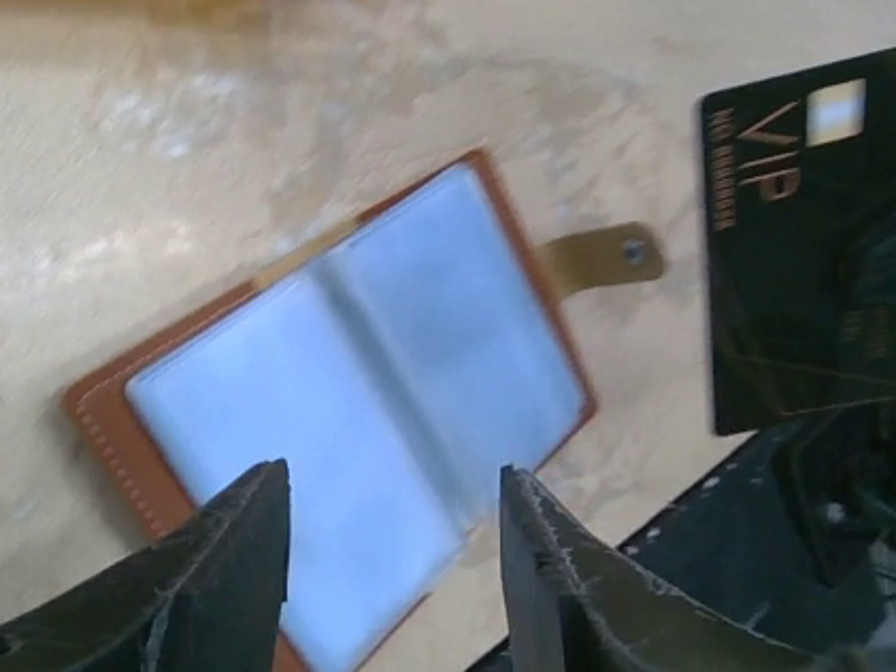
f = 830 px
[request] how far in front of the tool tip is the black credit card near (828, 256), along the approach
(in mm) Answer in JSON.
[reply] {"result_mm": 47}
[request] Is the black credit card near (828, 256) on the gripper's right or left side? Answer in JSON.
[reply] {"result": "right"}
